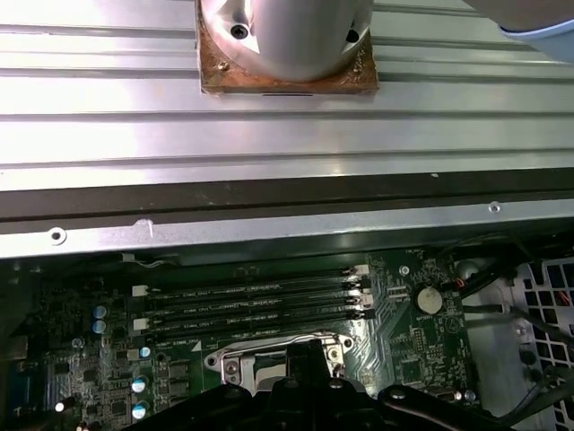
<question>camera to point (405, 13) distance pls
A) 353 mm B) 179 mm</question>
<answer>A</answer>
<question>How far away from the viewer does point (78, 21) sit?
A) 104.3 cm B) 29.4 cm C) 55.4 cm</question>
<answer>B</answer>
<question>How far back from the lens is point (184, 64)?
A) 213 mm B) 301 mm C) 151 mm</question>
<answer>B</answer>
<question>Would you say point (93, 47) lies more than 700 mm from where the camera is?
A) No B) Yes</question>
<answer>A</answer>
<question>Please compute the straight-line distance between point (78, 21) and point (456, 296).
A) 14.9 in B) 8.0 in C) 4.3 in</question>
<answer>A</answer>
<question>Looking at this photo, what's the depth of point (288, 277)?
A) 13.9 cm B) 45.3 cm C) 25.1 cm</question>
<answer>C</answer>
